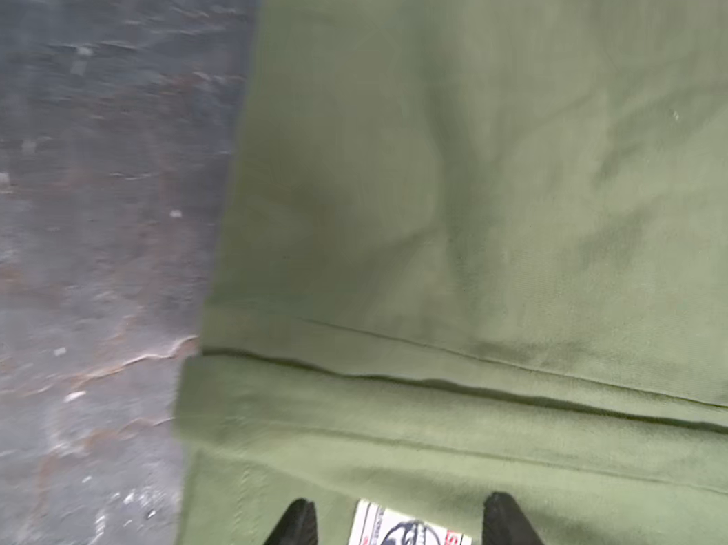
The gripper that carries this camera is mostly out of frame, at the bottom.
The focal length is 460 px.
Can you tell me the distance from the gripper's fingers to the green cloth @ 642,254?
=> around 133 mm
